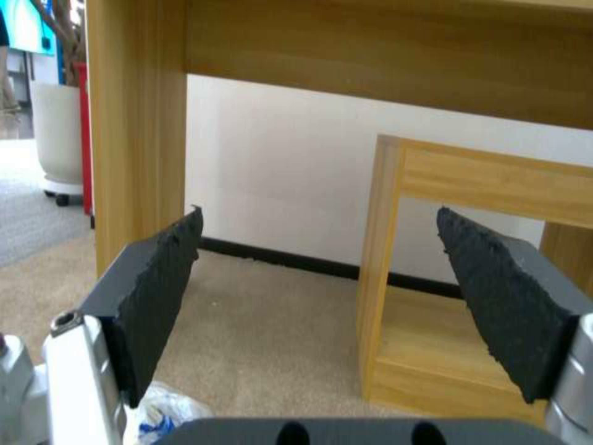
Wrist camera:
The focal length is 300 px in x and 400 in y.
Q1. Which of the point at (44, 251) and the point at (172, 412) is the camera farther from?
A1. point at (44, 251)

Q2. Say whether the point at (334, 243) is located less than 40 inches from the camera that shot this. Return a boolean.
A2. false

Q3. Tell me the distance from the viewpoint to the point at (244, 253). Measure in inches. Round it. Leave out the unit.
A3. 50

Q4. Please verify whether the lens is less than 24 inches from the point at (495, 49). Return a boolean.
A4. false

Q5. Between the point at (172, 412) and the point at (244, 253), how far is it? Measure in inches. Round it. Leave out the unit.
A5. 30

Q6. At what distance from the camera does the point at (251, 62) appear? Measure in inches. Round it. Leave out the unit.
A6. 35

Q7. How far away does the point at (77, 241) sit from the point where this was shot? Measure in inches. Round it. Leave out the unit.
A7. 48

